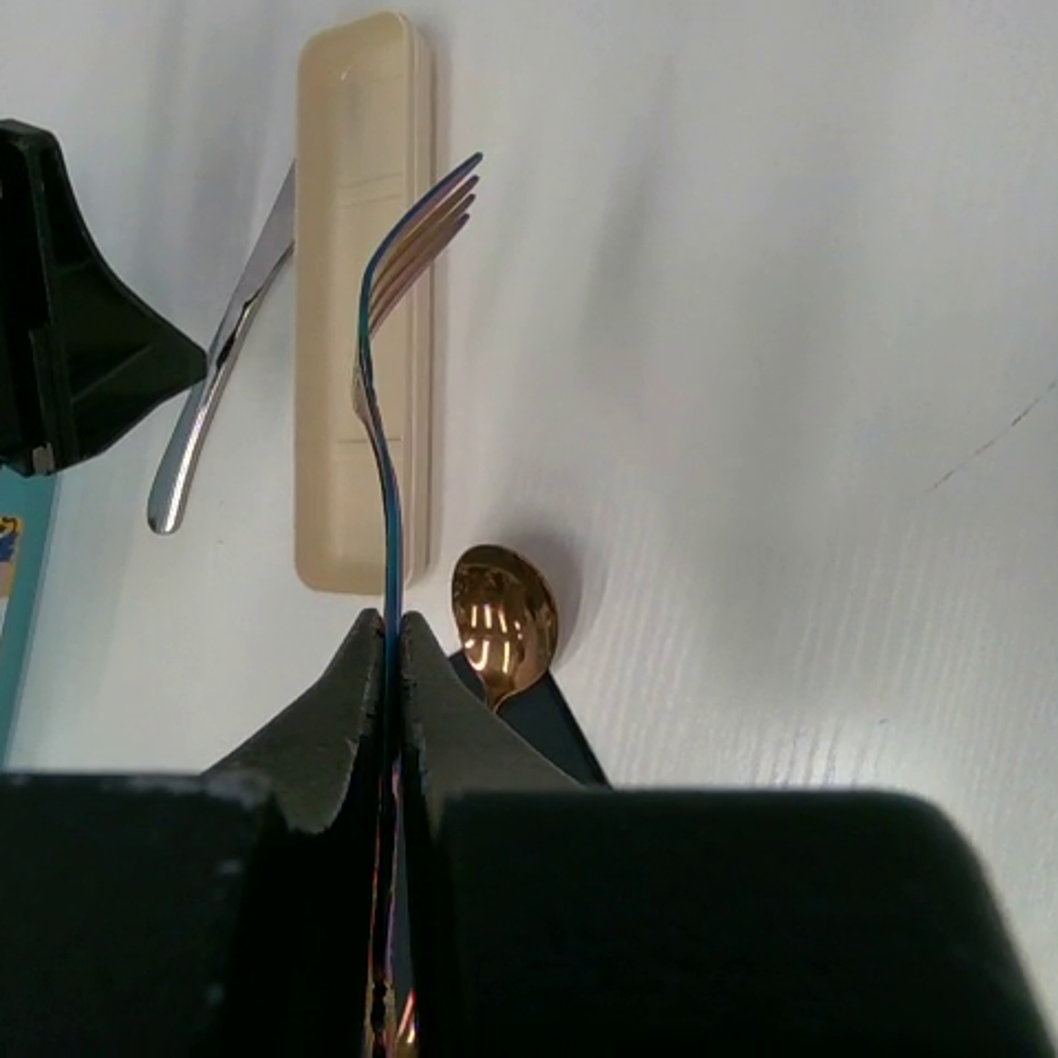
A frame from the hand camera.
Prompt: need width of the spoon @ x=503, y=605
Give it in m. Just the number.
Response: 0.032

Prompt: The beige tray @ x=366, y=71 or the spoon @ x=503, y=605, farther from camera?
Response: beige tray

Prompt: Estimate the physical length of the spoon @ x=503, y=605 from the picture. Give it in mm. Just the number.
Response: 48

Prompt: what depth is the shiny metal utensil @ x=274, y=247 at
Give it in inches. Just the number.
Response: 13.7

